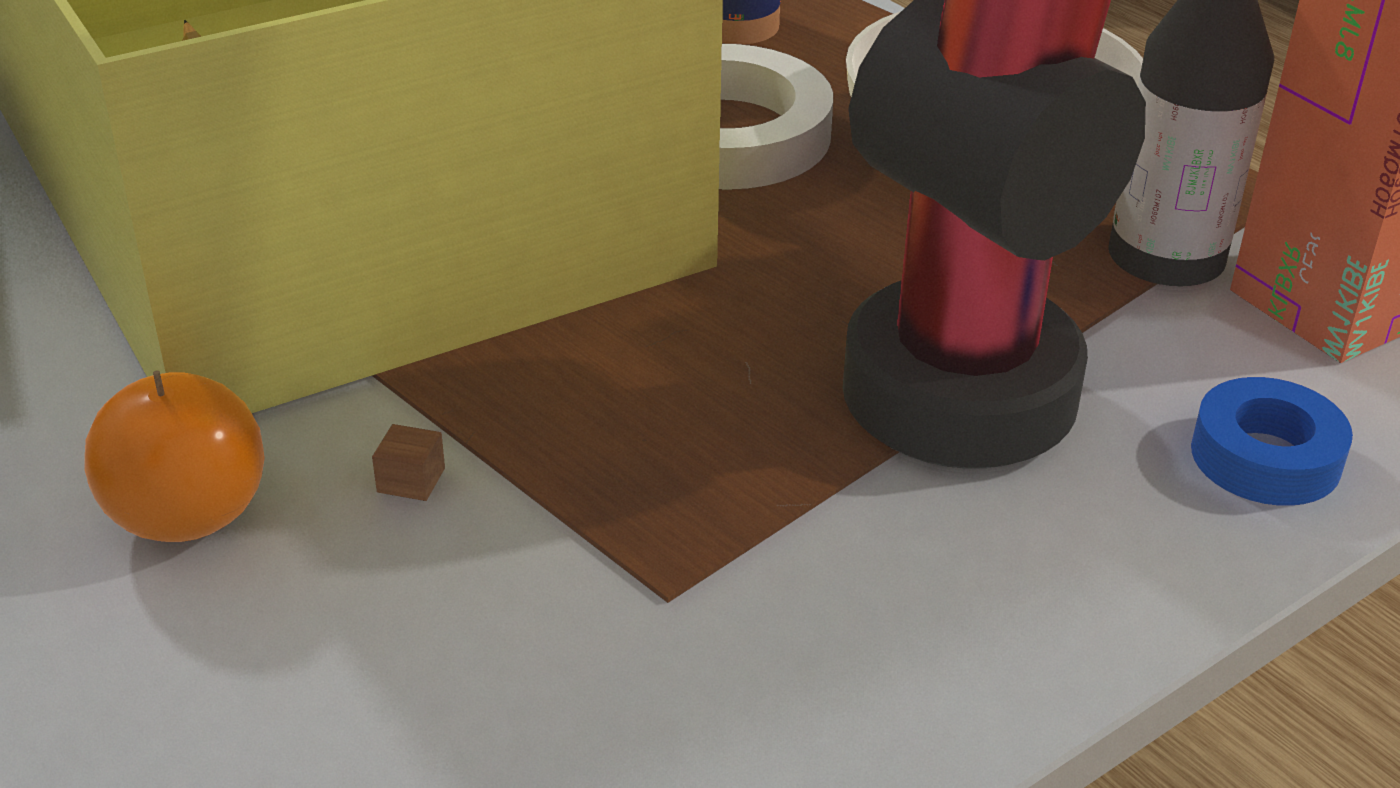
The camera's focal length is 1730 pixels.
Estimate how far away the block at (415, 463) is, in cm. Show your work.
Actual size ≈ 3.0 cm
Edge pixels: (372, 456), (444, 468)
Size in the image = √((444 − 372)² + (468 − 456)²) = 73 px
Depth = focal length × actual size / size in the image = 1730 × 3.0 / 73 = 71.1 cm
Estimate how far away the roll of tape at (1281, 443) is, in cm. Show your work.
Actual size ≈ 6.0 cm
Edge pixels: (1196, 423), (1346, 459)
Size in the image = √((1346 − 1196)² + (459 − 423)²) = 154 px
Depth = focal length × actual size / size in the image = 1730 × 6.0 / 154 = 67.4 cm
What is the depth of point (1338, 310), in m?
0.765
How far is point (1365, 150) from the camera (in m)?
0.724
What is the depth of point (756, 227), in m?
0.854
